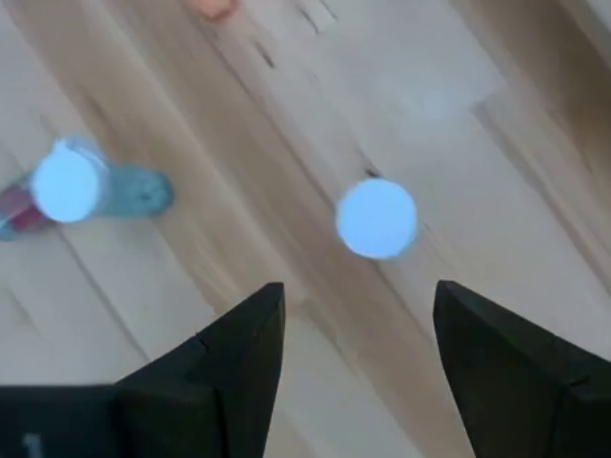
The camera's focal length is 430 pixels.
Question: is point (x=66, y=197) further away than 0.2 metres from cam
Write 1 for yes and 0 for no.
Answer: 0

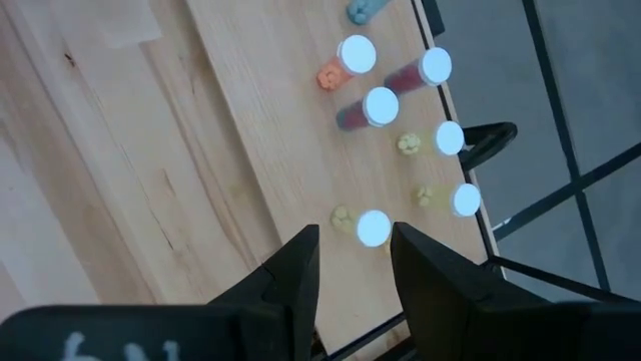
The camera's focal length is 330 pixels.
Question: is point (x=464, y=124) further away than 3.6 metres from cam
Write 1 for yes and 0 for no.
Answer: 0

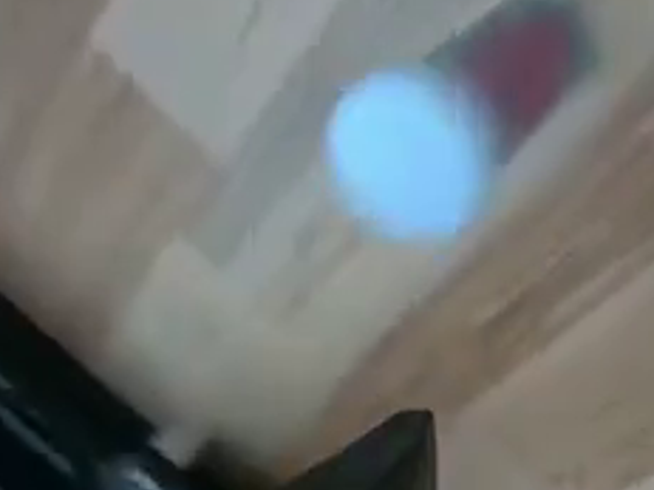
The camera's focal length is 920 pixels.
Question: is the maroon bottle seen at (x=448, y=123) further away than 0.28 metres from cam
Write 1 for yes and 0 for no.
Answer: 0

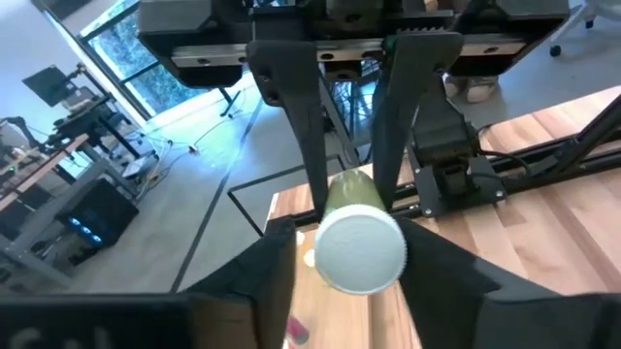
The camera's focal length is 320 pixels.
Question: is the cap seen at (x=359, y=249) further away than 0.07 metres from cam
Write 1 for yes and 0 for no.
Answer: 1

